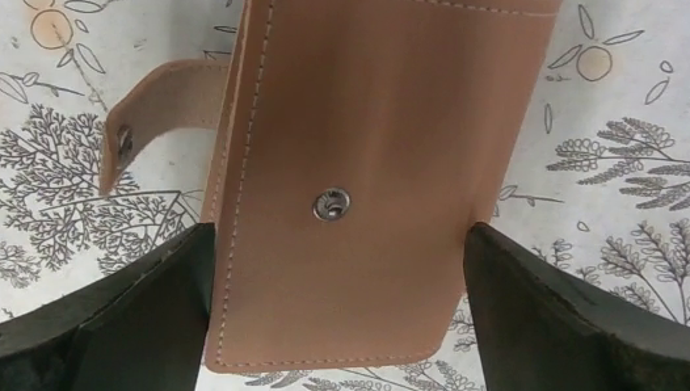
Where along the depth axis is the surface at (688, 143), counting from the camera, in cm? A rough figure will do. 16
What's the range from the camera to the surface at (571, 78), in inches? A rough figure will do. 6
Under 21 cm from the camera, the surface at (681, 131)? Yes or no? Yes.
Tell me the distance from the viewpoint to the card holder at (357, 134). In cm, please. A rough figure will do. 12
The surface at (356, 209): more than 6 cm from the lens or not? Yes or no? Yes.
